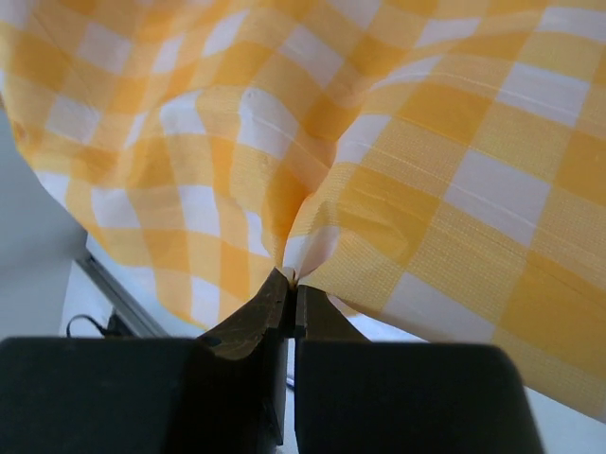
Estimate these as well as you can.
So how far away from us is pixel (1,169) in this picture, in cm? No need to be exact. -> The camera is 65 cm from pixel (1,169).
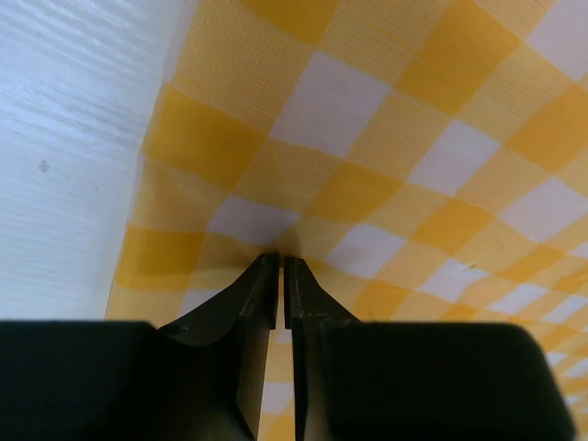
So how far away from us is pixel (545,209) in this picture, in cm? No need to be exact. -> The camera is 15 cm from pixel (545,209).
